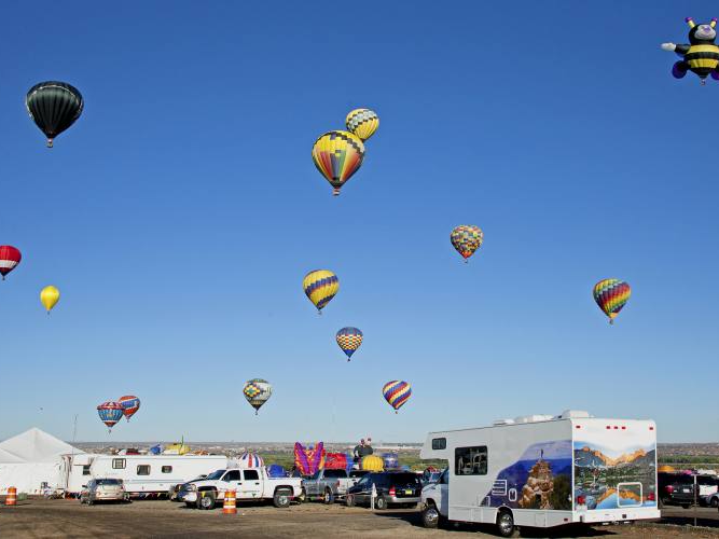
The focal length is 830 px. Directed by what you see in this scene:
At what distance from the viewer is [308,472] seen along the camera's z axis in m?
53.8

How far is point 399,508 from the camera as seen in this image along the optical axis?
114 feet

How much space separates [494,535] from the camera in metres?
21.7

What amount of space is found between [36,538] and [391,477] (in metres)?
16.0

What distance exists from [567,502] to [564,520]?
43 centimetres

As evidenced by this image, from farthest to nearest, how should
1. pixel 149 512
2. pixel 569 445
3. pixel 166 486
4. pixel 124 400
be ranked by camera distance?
1. pixel 124 400
2. pixel 166 486
3. pixel 149 512
4. pixel 569 445

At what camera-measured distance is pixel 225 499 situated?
1214 inches

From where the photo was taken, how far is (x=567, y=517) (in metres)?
18.5

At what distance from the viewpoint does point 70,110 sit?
37594 mm

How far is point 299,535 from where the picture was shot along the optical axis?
21473mm

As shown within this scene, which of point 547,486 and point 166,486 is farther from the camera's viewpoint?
point 166,486

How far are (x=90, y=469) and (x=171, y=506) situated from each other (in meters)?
9.93

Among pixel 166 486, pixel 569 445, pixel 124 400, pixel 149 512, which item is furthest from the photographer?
pixel 124 400

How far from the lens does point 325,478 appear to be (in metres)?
40.2

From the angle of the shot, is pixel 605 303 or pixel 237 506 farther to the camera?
pixel 605 303

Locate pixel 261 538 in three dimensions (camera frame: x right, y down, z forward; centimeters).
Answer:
(-242, 665, 2072)

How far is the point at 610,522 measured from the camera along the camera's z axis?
18.9 metres

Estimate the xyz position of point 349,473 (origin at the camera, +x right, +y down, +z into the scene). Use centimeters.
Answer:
(-48, 1040, 4253)

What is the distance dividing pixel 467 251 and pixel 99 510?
28219 mm

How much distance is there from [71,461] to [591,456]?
35.0m

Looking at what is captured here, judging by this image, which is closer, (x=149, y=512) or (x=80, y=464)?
(x=149, y=512)

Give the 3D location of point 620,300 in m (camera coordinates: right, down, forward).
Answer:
(15.48, 1.82, 49.12)

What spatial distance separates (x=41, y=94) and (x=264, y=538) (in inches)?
980
